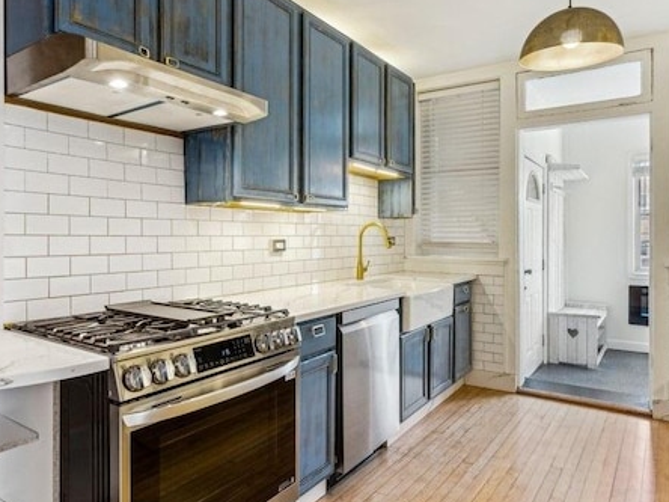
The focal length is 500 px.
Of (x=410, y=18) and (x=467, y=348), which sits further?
(x=467, y=348)

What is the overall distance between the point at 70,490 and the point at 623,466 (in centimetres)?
284

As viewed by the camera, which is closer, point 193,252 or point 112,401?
point 112,401

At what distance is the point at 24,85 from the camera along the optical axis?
1.72 meters

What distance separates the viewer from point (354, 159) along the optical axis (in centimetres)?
335

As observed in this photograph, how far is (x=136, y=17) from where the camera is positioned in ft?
6.14

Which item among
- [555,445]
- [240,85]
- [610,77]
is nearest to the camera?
[240,85]

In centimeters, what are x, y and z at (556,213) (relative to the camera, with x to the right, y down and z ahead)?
(247, -42, 562)

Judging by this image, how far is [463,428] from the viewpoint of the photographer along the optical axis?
3.42m

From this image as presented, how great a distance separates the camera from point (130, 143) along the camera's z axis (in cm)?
230

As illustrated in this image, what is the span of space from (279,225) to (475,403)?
2.09 m

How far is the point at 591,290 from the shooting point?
5.94 meters

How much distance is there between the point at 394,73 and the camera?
389cm

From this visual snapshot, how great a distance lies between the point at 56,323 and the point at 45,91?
33.1 inches

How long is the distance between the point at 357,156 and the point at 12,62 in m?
2.08

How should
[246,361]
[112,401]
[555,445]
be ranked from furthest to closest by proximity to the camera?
[555,445]
[246,361]
[112,401]

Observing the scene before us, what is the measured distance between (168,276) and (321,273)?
1.36 metres

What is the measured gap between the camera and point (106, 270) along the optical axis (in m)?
2.20

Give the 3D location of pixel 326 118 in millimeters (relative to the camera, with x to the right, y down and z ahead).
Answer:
(-52, -808, 3042)

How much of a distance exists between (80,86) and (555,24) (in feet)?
6.27

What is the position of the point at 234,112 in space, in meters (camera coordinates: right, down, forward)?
(-0.41, -0.57, 2.06)

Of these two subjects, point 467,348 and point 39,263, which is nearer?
point 39,263

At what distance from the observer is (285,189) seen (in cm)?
272
